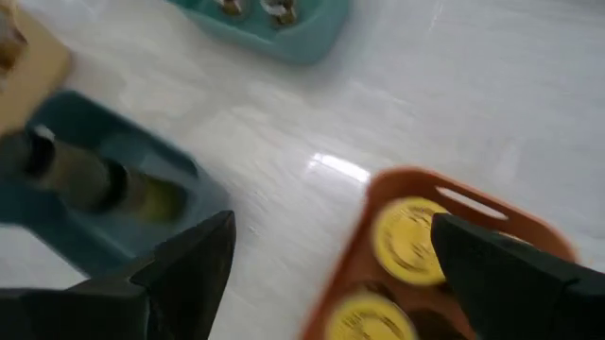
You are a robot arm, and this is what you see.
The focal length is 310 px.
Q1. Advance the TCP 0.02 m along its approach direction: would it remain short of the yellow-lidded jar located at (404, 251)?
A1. yes

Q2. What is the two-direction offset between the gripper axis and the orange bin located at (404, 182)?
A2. 0.062 m to the right, 0.032 m down

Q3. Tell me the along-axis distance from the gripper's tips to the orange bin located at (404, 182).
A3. 0.115 m

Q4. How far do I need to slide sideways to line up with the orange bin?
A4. 0.062 m to the right

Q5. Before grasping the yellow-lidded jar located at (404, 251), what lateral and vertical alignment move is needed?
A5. 0.046 m to the right, 0.050 m down

